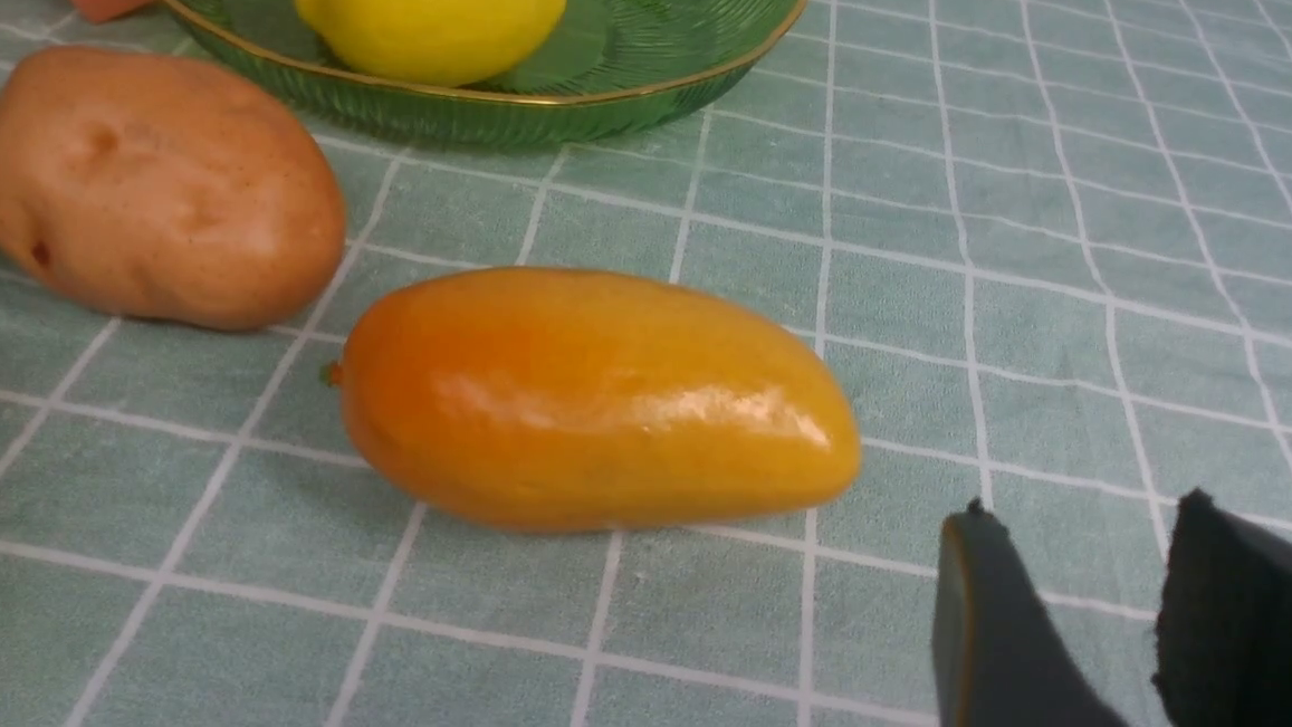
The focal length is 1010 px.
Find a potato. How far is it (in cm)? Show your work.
Location: (149, 187)
Edges: (133, 317), (172, 56)
Size in the image = √((172 - 133)² + (317 - 56)²) = 264 px
Physical size ≈ 6.6 cm
Distance = focal length · physical size / size in the image = 1010 · 6.6 / 264 = 25.2 cm
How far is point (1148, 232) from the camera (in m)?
0.374
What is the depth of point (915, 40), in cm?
45.9
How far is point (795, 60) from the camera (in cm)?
42.9
